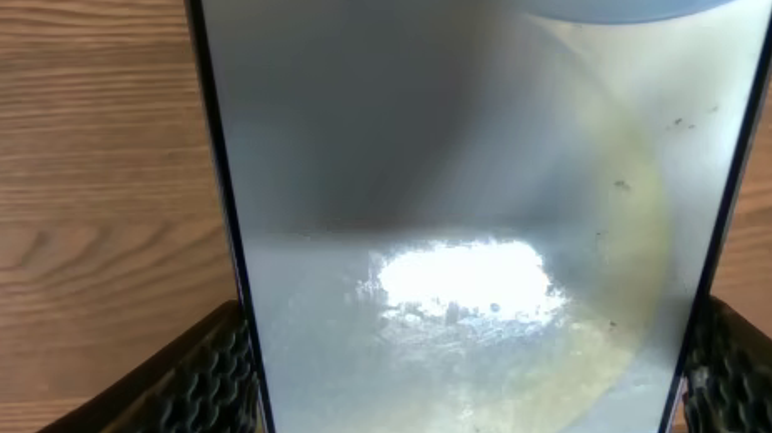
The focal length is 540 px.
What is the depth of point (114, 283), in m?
0.288
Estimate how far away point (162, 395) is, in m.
0.065
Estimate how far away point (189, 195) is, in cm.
26.6
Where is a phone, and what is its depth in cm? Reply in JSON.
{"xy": [491, 7], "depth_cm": 7.2}
